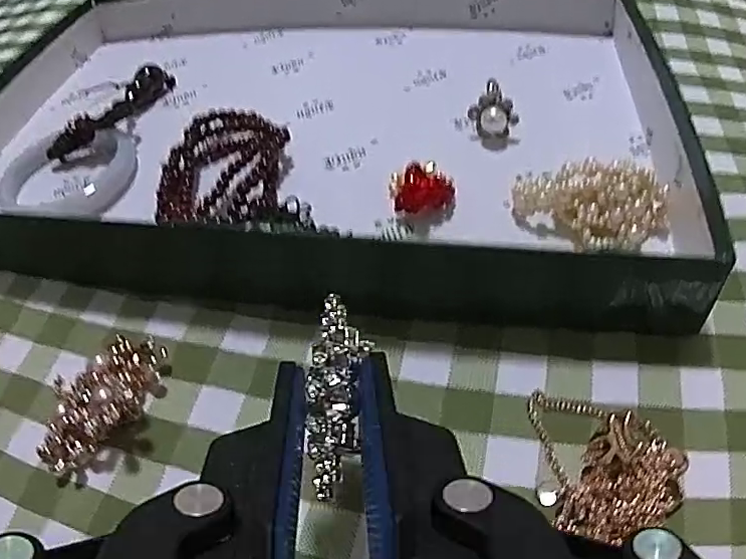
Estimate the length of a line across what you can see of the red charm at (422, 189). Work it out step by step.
Real span: about 2.3 cm
Opposite edges: (390, 189), (454, 189)
Apparent span = 454 - 390 = 64 px
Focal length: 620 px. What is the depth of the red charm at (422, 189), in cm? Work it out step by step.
Distance from the camera = focal length * real span / apparent span = 620 * 2.3 / 64 = 22.3 cm
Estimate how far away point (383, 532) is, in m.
0.07
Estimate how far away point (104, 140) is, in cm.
27.9
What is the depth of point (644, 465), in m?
0.14
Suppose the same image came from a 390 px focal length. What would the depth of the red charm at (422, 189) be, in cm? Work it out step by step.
Distance from the camera = focal length * real span / apparent span = 390 * 2.3 / 64 = 14.0 cm
